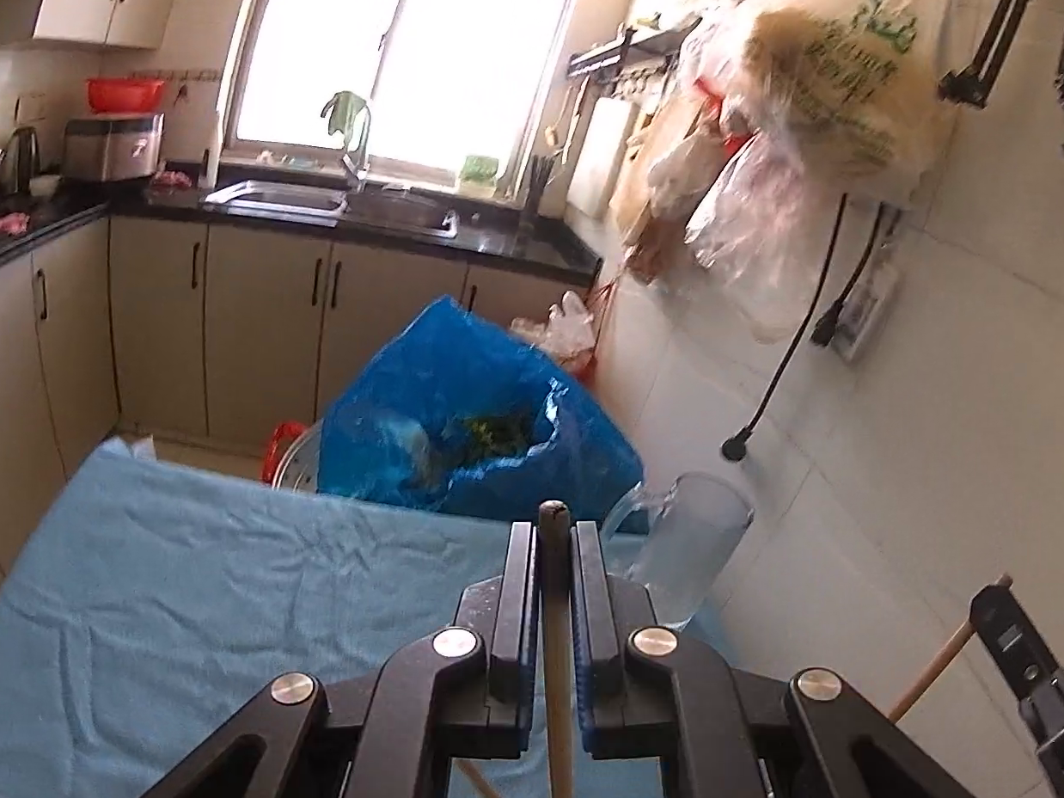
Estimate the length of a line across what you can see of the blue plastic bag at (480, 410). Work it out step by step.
Actual span ≈ 41.0 cm
Endpoints: (343, 392), (620, 429)
Apparent span = √((620 - 343)² + (429 - 392)²) = 279 px
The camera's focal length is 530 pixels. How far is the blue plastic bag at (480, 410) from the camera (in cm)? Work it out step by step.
Distance = focal length × actual span / apparent span = 530 × 41.0 / 279 = 77.9 cm
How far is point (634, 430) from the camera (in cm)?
104.9
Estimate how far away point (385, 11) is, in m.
1.44
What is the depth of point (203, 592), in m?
0.35
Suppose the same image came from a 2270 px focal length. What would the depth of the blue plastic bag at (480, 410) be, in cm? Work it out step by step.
Distance = focal length × actual span / apparent span = 2270 × 41.0 / 279 = 333.6 cm
